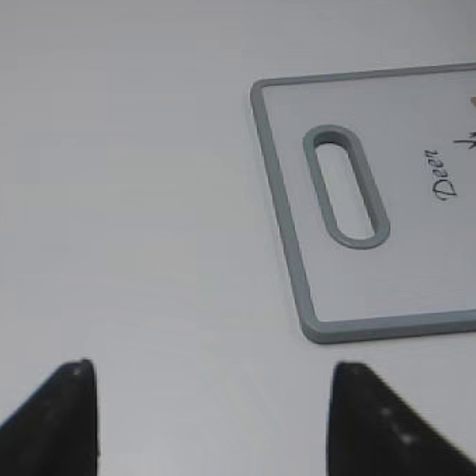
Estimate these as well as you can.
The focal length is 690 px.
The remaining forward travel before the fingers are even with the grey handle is 378 millimetres.
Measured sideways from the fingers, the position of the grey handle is 90 millimetres right.
